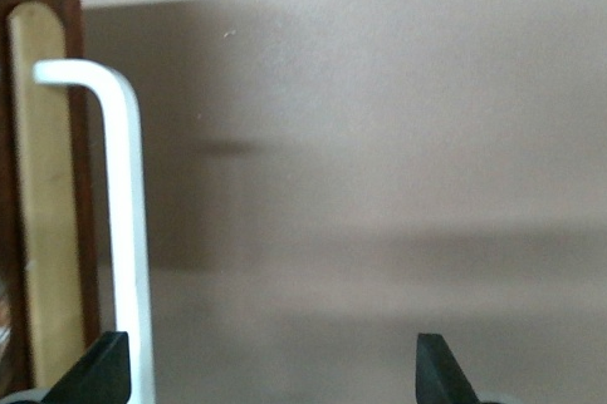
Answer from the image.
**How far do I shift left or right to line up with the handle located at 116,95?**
left: 2.0 in

